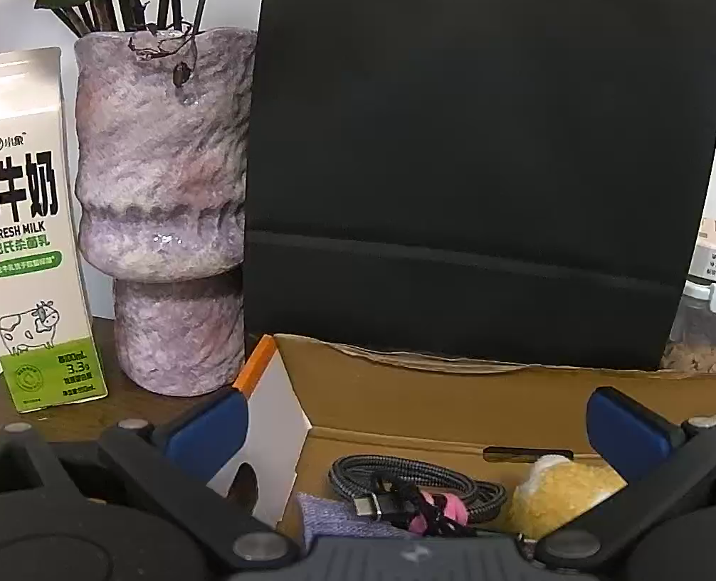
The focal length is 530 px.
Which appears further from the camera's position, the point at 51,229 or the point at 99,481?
the point at 51,229

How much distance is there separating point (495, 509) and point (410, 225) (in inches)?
5.96

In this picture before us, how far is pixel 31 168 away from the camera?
263 millimetres

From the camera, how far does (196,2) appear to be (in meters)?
0.348

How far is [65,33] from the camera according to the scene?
372 mm

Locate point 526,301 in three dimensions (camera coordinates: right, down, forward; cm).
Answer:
(9.2, 0.7, 28.1)

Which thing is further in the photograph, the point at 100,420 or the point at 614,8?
the point at 100,420

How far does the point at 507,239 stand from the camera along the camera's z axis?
0.891 ft

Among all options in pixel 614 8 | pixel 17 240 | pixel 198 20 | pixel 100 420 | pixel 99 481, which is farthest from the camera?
pixel 100 420

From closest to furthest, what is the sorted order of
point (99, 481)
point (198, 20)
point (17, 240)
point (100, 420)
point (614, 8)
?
point (99, 481)
point (614, 8)
point (198, 20)
point (17, 240)
point (100, 420)

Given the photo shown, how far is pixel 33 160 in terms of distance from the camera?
26.2 centimetres

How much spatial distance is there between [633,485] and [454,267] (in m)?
0.216

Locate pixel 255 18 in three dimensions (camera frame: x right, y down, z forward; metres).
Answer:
(-0.081, -0.200, 0.352)

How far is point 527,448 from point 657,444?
227 millimetres

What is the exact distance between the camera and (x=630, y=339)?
27.6cm

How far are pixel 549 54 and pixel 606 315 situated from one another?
0.146 m

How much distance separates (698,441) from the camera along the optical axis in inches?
3.21

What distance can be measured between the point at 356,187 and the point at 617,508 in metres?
0.231

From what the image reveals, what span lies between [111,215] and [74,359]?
0.106 meters

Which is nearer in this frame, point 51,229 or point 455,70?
point 455,70

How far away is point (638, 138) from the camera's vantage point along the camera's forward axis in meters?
0.234

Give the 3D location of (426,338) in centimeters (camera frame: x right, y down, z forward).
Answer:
(3.9, 2.7, 30.0)

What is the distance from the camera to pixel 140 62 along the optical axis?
9.82 inches
